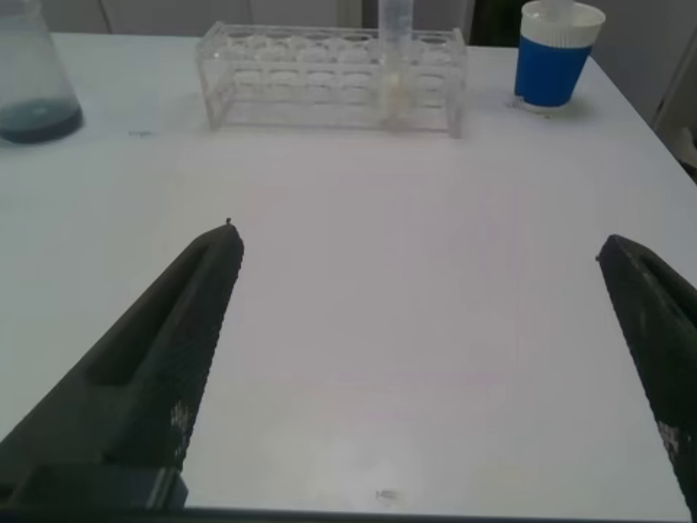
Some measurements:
dist point (646,82) to point (478,118)? Give it in millimeters. ~1273 millimetres
dist point (71,465) to point (233,182)? Give it in millimeters. ~345 millimetres
dist point (616,83) to point (655,44)? Give it in millimeters. ~144 millimetres
